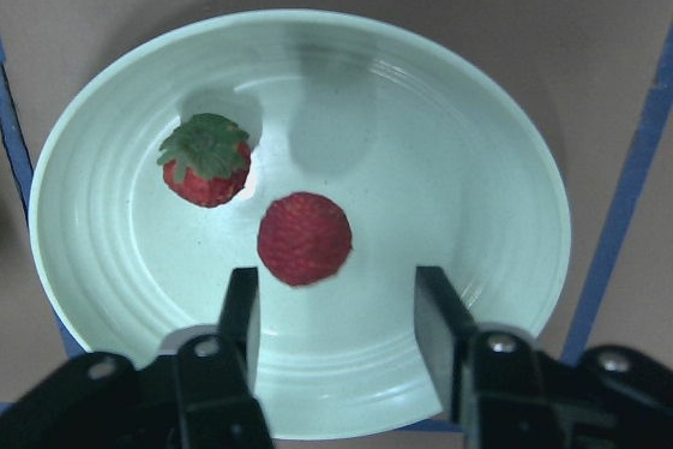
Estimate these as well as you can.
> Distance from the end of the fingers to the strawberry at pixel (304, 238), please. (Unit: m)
The strawberry at pixel (304, 238) is 0.033 meters away.
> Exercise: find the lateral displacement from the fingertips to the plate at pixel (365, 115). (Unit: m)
0.011 meters to the right, approximately.
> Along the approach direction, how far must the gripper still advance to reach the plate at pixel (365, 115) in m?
Around 0.049 meters to go.
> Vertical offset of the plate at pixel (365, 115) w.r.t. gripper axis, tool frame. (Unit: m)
0.045 meters up relative to the gripper axis.
